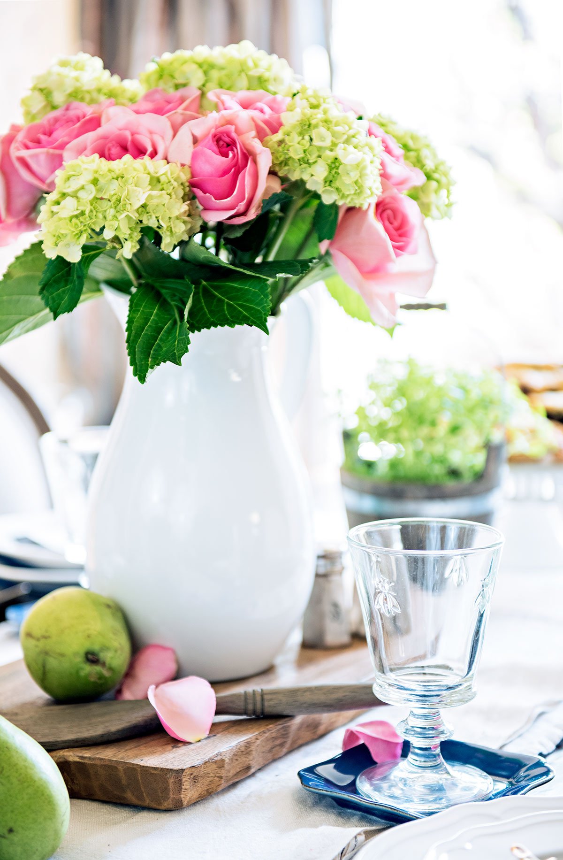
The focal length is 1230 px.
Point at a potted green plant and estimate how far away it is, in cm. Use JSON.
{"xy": [425, 444], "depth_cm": 108.6}
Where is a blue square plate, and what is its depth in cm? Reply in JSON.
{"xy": [453, 752], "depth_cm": 69.4}
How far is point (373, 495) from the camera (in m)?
1.077
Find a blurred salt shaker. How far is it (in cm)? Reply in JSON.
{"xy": [327, 604], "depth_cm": 85.6}
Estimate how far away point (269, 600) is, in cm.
77.8
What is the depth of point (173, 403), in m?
0.777
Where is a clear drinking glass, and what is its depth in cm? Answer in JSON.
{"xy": [425, 645], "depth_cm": 65.2}
